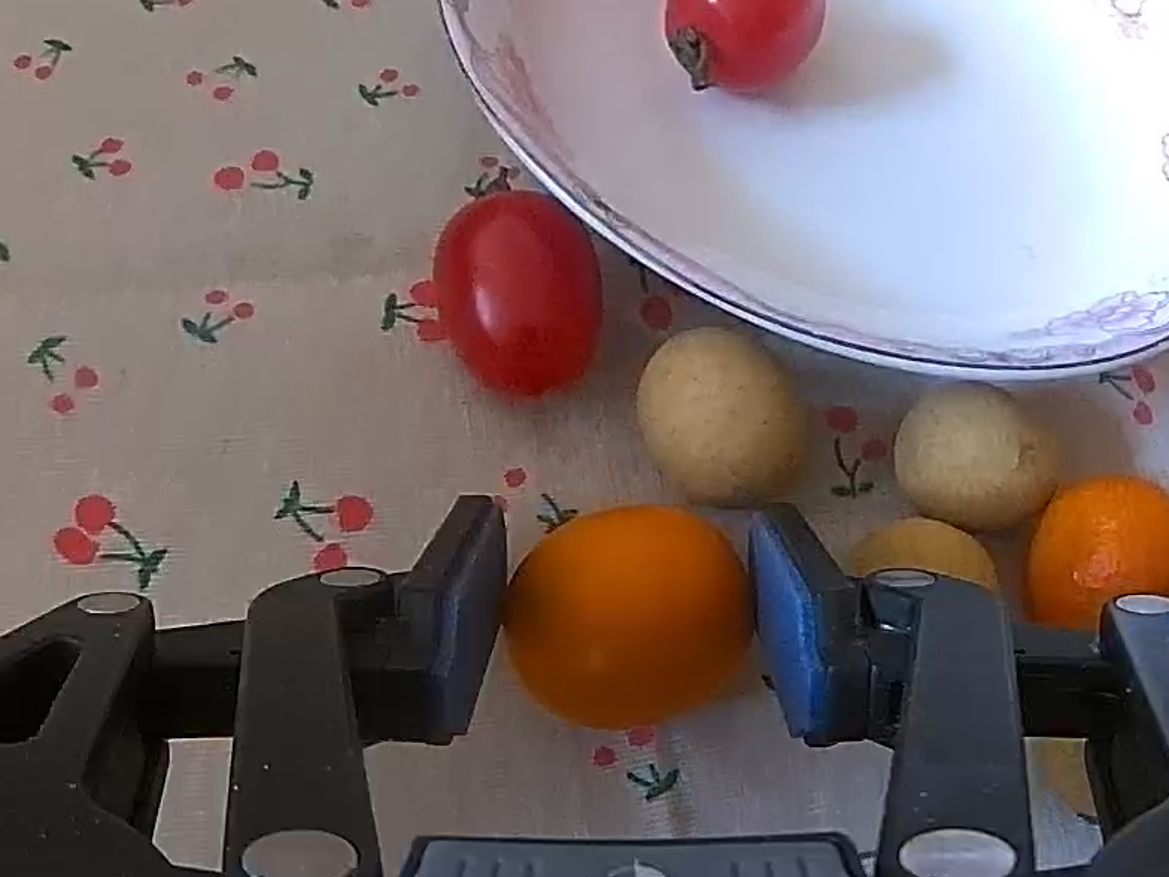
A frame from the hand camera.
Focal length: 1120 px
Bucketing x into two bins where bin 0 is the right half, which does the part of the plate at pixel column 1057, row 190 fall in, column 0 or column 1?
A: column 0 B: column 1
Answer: A
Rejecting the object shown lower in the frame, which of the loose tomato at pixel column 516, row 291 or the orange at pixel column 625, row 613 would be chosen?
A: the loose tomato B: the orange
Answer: A
